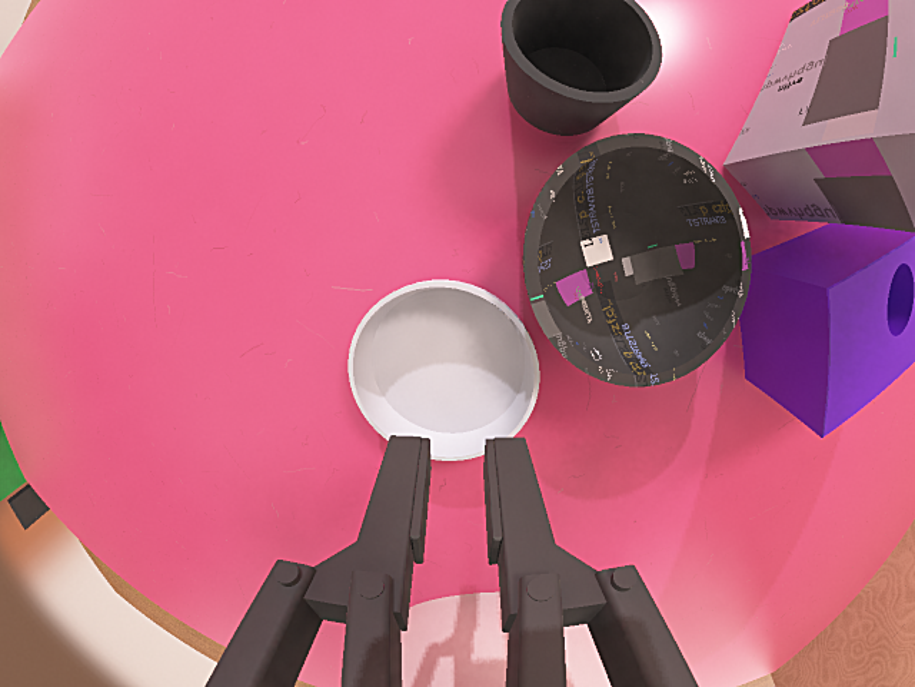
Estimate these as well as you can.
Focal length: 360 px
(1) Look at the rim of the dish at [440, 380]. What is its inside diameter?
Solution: 2.7 inches
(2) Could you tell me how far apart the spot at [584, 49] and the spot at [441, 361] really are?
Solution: 5.4 inches
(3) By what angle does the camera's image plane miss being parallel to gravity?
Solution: 71 deg
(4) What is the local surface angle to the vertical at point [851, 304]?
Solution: 90 deg
